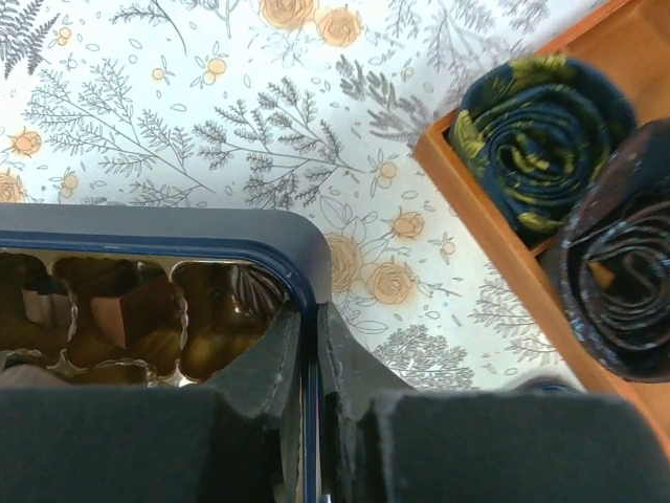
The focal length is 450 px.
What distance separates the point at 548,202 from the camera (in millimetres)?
247

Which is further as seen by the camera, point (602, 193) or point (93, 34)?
point (93, 34)

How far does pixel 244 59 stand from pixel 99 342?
21.8 centimetres

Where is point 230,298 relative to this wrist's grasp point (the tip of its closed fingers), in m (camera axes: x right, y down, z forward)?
(-0.033, -0.001, 0.031)

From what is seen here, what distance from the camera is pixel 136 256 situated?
0.13 metres

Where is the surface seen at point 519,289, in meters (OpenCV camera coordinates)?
(0.110, 0.023, 0.276)

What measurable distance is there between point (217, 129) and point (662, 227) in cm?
27.1

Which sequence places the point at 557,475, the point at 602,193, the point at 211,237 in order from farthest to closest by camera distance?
the point at 602,193 > the point at 211,237 > the point at 557,475

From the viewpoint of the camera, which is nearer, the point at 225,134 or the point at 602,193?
the point at 602,193

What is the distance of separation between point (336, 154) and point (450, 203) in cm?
8.1

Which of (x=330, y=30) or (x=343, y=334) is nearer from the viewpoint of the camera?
(x=343, y=334)

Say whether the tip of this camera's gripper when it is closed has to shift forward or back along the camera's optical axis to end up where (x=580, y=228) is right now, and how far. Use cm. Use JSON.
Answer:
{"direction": "forward", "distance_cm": 7.1}

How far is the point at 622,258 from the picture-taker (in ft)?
0.84

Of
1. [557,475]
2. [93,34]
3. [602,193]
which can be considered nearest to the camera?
[557,475]

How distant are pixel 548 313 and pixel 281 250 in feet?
0.63

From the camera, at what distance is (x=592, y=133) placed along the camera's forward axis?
0.25 metres

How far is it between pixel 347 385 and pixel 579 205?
16.9 centimetres

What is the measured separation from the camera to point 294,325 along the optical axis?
0.382 ft

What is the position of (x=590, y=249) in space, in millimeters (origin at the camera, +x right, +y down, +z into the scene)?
(127, -1, 230)

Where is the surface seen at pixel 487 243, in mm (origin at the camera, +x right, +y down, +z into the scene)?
(91, -5, 278)

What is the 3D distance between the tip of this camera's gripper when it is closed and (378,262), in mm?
152

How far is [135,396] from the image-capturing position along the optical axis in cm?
3.3

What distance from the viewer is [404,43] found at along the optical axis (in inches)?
12.05

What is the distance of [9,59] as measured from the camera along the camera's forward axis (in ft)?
1.04

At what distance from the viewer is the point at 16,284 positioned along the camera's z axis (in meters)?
0.18

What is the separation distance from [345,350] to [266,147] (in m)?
0.23

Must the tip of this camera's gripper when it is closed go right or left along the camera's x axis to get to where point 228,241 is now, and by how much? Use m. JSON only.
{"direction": "left", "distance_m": 0.023}
